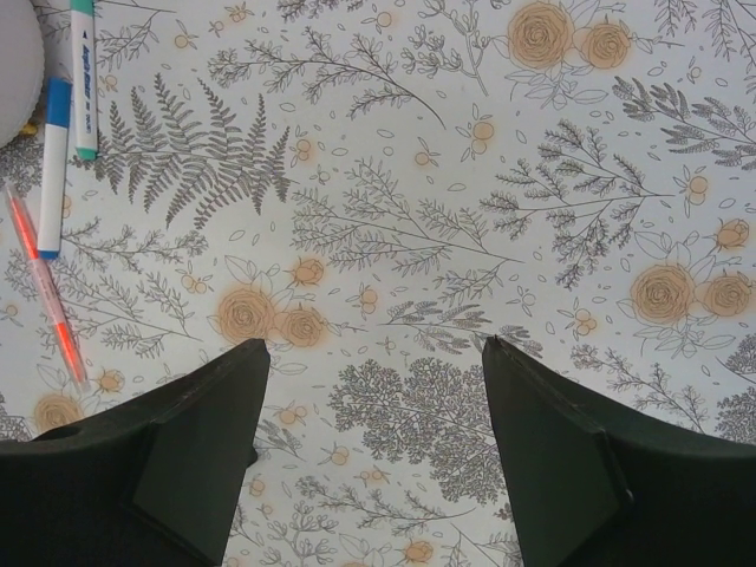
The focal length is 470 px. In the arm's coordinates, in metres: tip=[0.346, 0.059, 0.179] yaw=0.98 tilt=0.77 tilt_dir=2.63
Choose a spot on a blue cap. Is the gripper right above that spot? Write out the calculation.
Blue cap: pixel (59, 89)
Where the gripper would land: (398, 290)
Error right in the image: about -0.226 m
Error up in the image: about 0.135 m
Image right, in the arm's axes = (cos(yaw), sin(yaw)) = (cos(0.98), sin(0.98)) = (0.557, 0.830)
Image up, in the arm's axes = (-sin(yaw), cos(yaw)) = (-0.830, 0.557)
Move = error right * image right + error up * image up = -0.226 * (0.557, 0.830) + 0.135 * (-0.830, 0.557) = (-0.238, -0.112) m
Target = tip + move = (0.346, 0.059) + (-0.238, -0.112) = (0.108, -0.053) m
Length of the move = sqrt((-0.238)^2 + (-0.112)^2) = 0.263 m
Lined up (within 0.02 m)? 0.263 >= 0.02, so no
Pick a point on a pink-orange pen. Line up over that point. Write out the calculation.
Pink-orange pen: pixel (25, 229)
Where the gripper would land: (398, 290)
Error right in the image: about -0.262 m
Error up in the image: about 0.042 m
Image right, in the arm's axes = (cos(yaw), sin(yaw)) = (cos(0.98), sin(0.98)) = (0.557, 0.830)
Image up, in the arm's axes = (-sin(yaw), cos(yaw)) = (-0.830, 0.557)
Move = error right * image right + error up * image up = -0.262 * (0.557, 0.830) + 0.042 * (-0.830, 0.557) = (-0.181, -0.194) m
Target = tip + move = (0.346, 0.059) + (-0.181, -0.194) = (0.165, -0.135) m
Length of the move = sqrt((-0.181)^2 + (-0.194)^2) = 0.265 m
Lined up before the move (within 0.02 m)? 0.265 >= 0.02, so no
